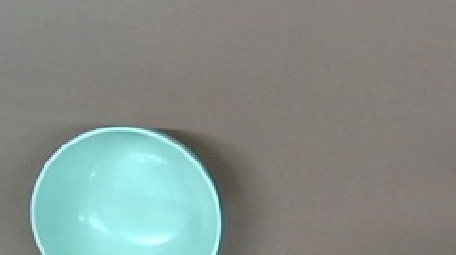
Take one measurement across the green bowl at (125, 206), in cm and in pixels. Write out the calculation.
True size ≈ 13.3 cm
Opposite edges: (31, 217), (220, 217)
Size in the image = 220 − 31 = 189 px
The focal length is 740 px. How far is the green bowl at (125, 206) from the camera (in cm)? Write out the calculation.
Depth = focal length × true size / size in the image = 740 × 13.3 / 189 = 52.1 cm
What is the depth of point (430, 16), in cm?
53.2
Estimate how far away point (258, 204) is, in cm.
56.4
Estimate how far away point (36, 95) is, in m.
0.553
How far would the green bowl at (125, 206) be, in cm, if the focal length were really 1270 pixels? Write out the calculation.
Depth = focal length × true size / size in the image = 1270 × 13.3 / 189 = 89.4 cm
